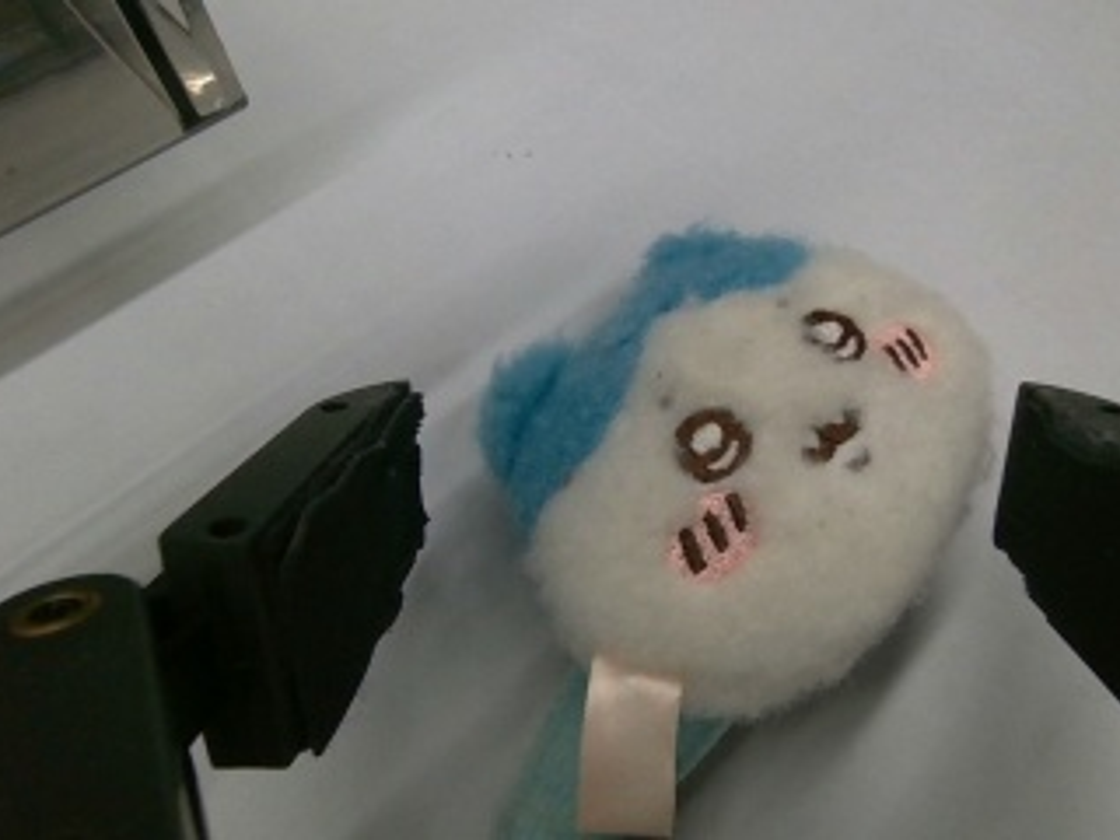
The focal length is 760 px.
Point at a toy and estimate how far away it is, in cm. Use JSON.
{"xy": [750, 474], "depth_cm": 8.2}
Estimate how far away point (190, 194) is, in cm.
12.2
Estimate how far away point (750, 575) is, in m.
0.080
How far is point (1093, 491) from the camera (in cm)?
7.7
